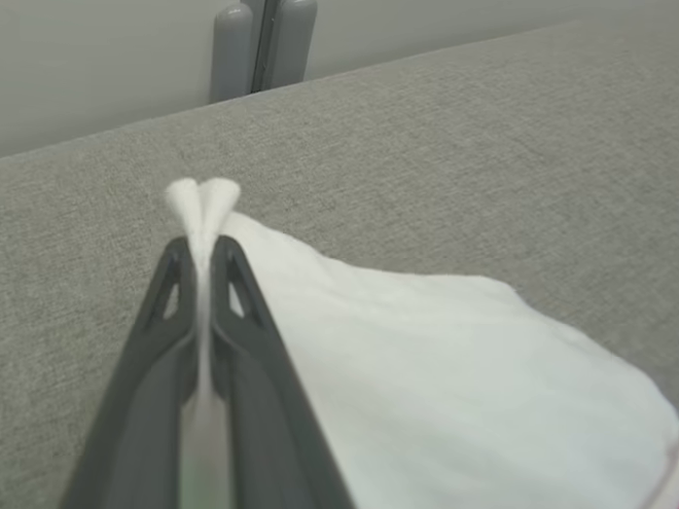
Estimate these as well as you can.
1. Report the depth value at pixel (489,382). Tell me briefly.
Pixel (489,382) is at a depth of 6 inches.
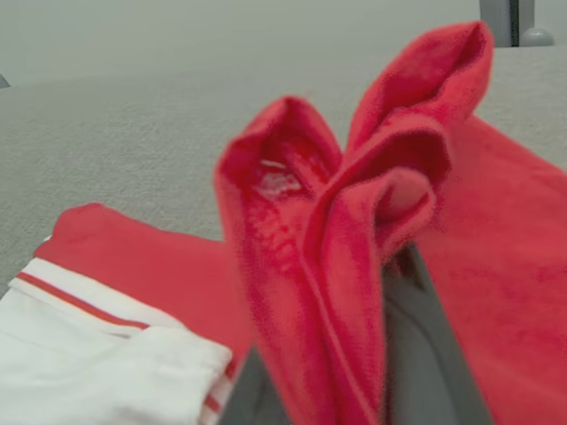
2. Report the depth value at pixel (38,358). Tell me briefly.
Pixel (38,358) is at a depth of 8 inches.
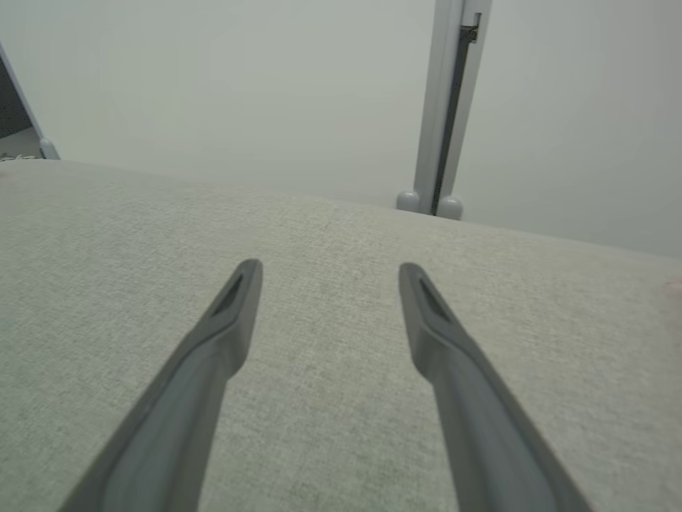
3. Report the depth value at pixel (597,336). Tell me briefly.
Pixel (597,336) is at a depth of 8 inches.
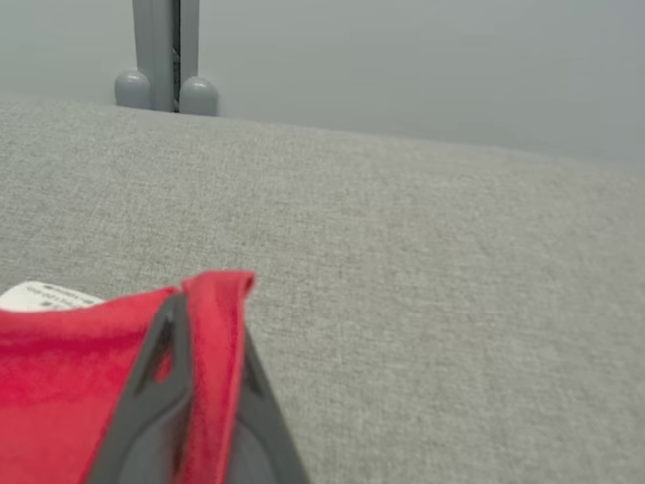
4. Report the depth value at pixel (565,285). Tell me briefly.
Pixel (565,285) is at a depth of 9 inches.
